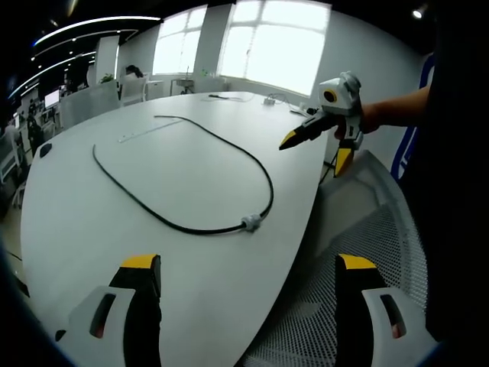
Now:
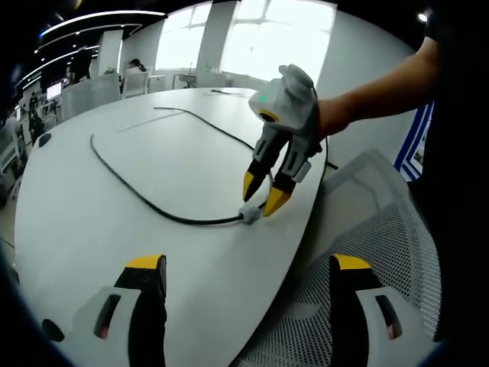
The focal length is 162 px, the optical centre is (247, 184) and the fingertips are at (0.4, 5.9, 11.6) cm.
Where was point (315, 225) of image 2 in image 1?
[315, 228]
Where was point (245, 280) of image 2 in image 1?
[248, 284]
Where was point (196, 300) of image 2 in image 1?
[198, 306]
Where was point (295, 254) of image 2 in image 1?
[295, 257]
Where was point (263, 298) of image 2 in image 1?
[266, 298]
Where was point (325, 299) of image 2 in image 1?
[326, 298]
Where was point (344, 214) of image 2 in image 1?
[343, 215]
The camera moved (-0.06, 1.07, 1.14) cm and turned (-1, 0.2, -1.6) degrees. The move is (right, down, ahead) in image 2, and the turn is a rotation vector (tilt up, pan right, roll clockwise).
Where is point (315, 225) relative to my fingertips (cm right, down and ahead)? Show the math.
Match in image 1: (315, 228)
Lens distortion: small
With the camera's turn undone = (315, 228) rotated by (1, -0.2, 1.6) degrees = (313, 227)
Shift in x = 313 - 315 = -2 px, too small to triangulate
Depth by eye ~ 28.6 cm
Right of the camera ~ 13.1 cm
Down from the camera ~ 8.0 cm
From the fingertips = (right, down, depth) - fingertips = (13.1, 8.0, 28.6) - (0.4, 5.9, 11.6) = (12.7, 2.1, 17.0) cm
Is that point where the fingertips would close? no
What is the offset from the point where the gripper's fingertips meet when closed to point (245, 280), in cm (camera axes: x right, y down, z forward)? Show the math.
Match in image 1: (248, 284)
Lens distortion: too large to triangulate
Depth by eye ~ 17.2 cm
Right of the camera ~ -0.2 cm
Down from the camera ~ 11.6 cm
From the fingertips = (right, down, depth) - fingertips = (-0.2, 11.6, 17.2) - (0.4, 5.9, 11.6) = (-0.6, 5.7, 5.6) cm
Is that point where the fingertips would close? no
